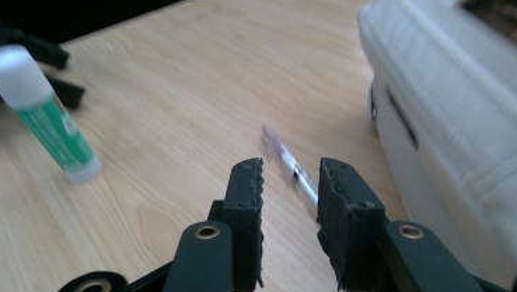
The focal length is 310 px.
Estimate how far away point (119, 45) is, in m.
0.392
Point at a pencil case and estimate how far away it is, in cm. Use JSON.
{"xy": [460, 124], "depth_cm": 10.4}
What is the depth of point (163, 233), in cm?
19.7
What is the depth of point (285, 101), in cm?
28.7
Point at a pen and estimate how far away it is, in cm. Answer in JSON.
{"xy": [283, 152], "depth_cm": 23.1}
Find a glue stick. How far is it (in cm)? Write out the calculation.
Pixel: (44, 108)
Edge pixels: (25, 125), (58, 98)
Apparent span = √((58 - 25)² + (125 - 98)²) = 43 px
True span ≈ 2.5 cm
Depth = focal length · true span / apparent span = 310 · 2.5 / 43 = 18.0 cm
